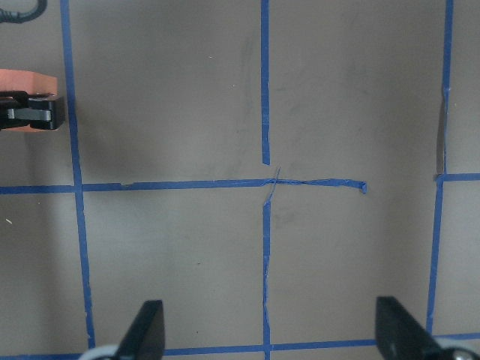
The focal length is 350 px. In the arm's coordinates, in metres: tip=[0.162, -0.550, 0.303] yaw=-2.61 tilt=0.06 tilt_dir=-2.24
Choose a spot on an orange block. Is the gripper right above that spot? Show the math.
Orange block: at (13, 80)
Going straight down, the gripper lands at: (239, 206)
Gap right in the picture ≈ -0.239 m
Gap up in the picture ≈ 0.153 m
Picture right, in the arm's axes = (cos(yaw), sin(yaw)) = (cos(-2.61), sin(-2.61)) = (-0.862, -0.507)
Picture up, in the arm's axes = (-sin(yaw), cos(yaw)) = (0.507, -0.862)
Move = gap right × picture right + gap up × picture up = -0.239 × (-0.862, -0.507) + 0.153 × (0.507, -0.862) = (0.284, -0.011) m
Goal = tip + move = (0.162, -0.550) + (0.284, -0.011) = (0.446, -0.561) m
Length of the move = √(0.284² + (-0.011)²) = 0.284 m
Lined up (within 0.02 m)? 0.284 ≥ 0.02, so no
